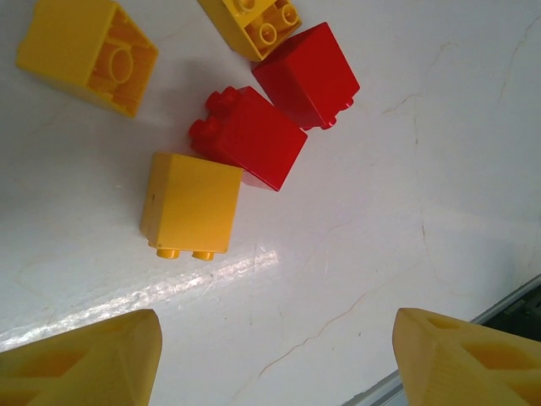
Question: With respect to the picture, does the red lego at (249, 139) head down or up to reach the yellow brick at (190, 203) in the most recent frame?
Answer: down

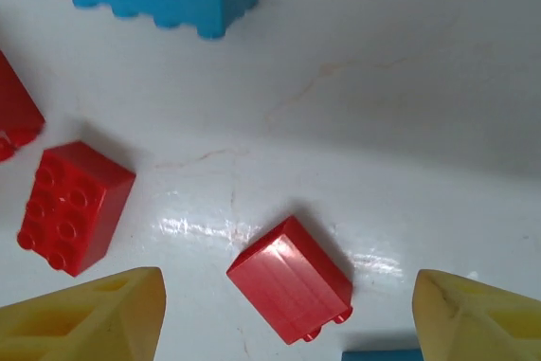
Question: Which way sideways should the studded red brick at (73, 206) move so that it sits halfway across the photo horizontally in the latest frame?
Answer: right

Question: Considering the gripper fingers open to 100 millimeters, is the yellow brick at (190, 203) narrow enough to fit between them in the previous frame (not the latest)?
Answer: yes

